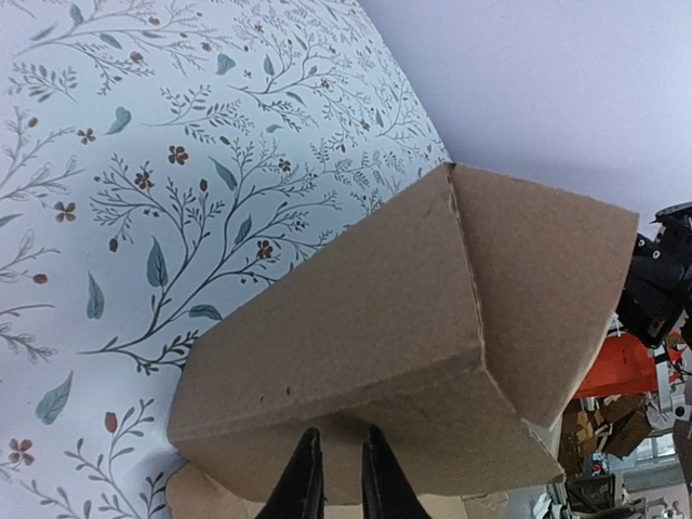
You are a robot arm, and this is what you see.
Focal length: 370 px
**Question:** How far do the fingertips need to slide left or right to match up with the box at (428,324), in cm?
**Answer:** right 1.9 cm

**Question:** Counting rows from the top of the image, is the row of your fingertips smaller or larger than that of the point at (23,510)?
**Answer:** smaller

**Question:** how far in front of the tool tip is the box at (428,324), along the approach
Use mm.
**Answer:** 5 mm

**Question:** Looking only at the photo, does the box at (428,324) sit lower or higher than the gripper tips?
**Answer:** higher

